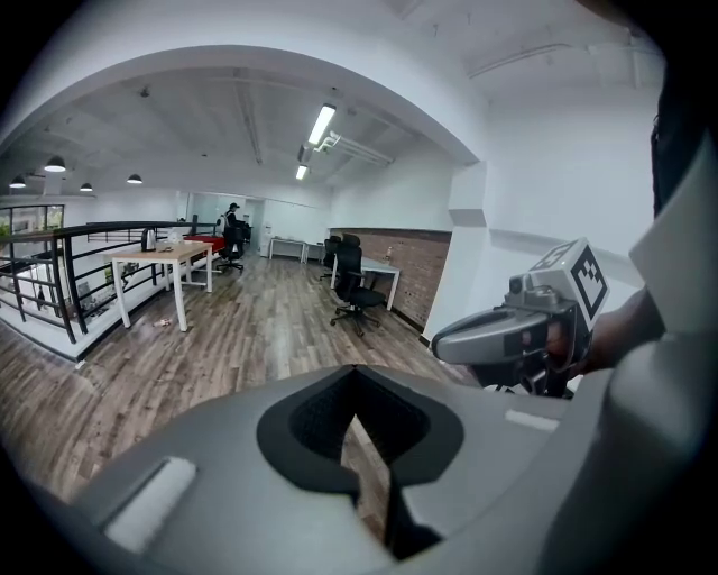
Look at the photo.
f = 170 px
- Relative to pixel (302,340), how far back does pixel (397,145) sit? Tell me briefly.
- The camera's distance to pixel (397,145) is greater than its distance to pixel (302,340) by 3.6 ft.
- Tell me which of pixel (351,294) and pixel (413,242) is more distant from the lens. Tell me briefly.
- As for pixel (351,294) and pixel (413,242), the farther away is pixel (413,242).
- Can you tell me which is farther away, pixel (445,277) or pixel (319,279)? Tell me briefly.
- Measured from the camera, the farther of pixel (445,277) and pixel (319,279) is pixel (319,279).
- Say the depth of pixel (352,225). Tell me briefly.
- The depth of pixel (352,225) is 14.6 ft.
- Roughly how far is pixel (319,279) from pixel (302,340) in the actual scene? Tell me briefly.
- From pixel (319,279) to pixel (302,340) it is 8.7 ft.
